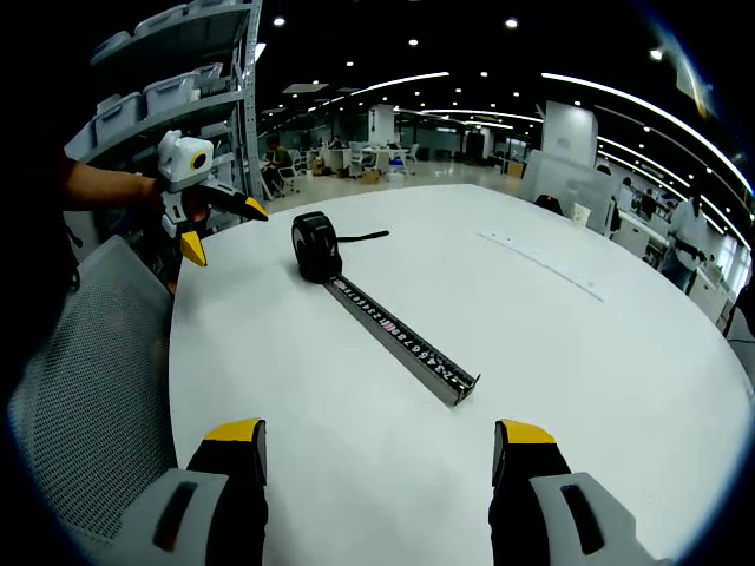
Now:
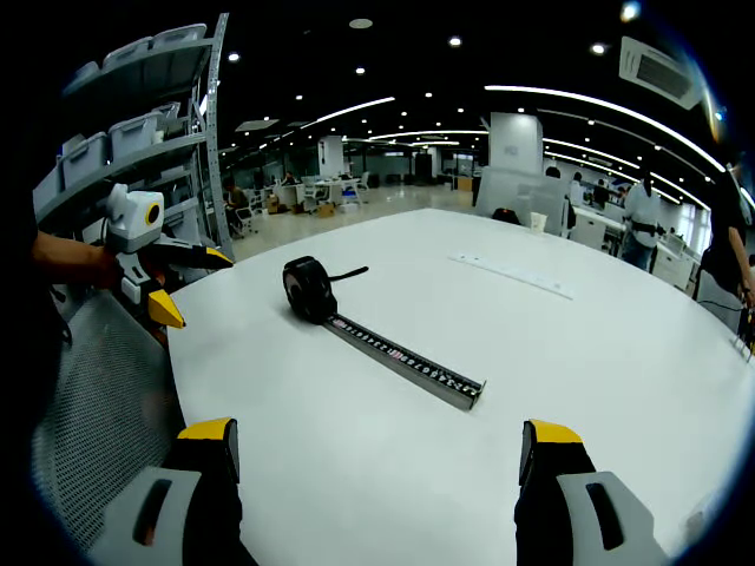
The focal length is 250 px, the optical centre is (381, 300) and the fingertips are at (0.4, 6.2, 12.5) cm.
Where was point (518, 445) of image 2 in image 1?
[491, 445]
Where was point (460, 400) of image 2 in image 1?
[446, 392]
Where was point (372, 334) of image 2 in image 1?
[369, 300]
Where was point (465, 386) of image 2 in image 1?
[455, 376]
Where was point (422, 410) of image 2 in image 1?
[407, 395]
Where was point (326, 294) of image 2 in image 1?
[331, 253]
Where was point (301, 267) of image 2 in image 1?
[307, 221]
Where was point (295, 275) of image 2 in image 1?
[301, 229]
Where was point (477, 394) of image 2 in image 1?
[467, 389]
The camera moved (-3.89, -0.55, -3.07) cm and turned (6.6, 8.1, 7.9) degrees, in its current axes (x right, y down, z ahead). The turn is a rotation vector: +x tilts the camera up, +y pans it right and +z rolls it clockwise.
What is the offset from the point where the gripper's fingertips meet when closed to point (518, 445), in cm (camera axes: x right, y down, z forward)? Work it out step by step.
In image 1: (491, 445)
Lens distortion: too large to triangulate
Estimated depth ≈ 17.4 cm
Right of the camera ≈ 12.4 cm
Down from the camera ≈ 13.1 cm
From the fingertips = (right, down, depth) - fingertips = (12.4, 13.1, 17.4) - (0.4, 6.2, 12.5) = (12.0, 6.9, 4.9) cm
Between the fingers? no
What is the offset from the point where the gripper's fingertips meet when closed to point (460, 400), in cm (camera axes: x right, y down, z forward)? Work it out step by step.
In image 1: (446, 392)
Lens distortion: too large to triangulate
Estimated depth ≈ 22.0 cm
Right of the camera ≈ 7.7 cm
Down from the camera ≈ 9.6 cm
From the fingertips = (right, down, depth) - fingertips = (7.7, 9.6, 22.0) - (0.4, 6.2, 12.5) = (7.3, 3.4, 9.5) cm
Between the fingers? no
